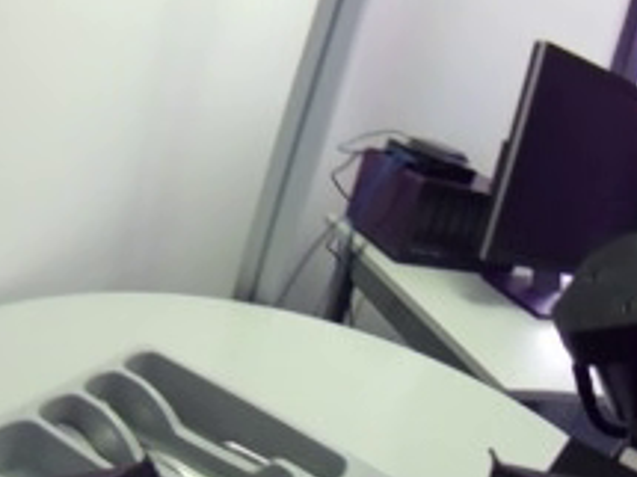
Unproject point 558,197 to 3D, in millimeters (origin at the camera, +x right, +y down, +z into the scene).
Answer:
(491, -92, 1318)

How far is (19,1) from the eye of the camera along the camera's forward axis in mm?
685

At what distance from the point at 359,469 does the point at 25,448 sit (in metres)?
0.318

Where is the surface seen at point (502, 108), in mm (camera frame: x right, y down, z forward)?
(598, -435, 2122)

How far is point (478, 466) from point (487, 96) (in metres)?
1.585

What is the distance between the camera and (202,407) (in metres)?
0.687

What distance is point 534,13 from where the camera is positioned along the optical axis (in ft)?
6.664

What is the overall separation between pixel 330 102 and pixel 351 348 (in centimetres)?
36.6

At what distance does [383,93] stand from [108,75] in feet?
3.997

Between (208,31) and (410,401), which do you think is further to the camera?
(208,31)

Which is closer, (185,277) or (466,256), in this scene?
(185,277)

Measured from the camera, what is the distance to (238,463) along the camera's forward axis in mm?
613

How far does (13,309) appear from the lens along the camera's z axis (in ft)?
2.651

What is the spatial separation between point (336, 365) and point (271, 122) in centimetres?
62.8

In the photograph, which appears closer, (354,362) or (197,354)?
(197,354)

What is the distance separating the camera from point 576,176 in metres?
1.317

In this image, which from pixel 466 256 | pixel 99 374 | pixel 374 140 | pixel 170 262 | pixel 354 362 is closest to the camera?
pixel 99 374

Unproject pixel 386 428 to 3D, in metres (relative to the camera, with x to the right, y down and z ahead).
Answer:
(0.084, 0.232, 0.798)

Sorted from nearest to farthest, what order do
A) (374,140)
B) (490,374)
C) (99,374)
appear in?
(99,374)
(490,374)
(374,140)

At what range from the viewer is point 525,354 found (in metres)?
1.168

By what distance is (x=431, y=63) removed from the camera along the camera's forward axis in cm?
213.2

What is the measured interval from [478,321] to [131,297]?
2.178 ft

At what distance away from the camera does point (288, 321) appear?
101.9cm
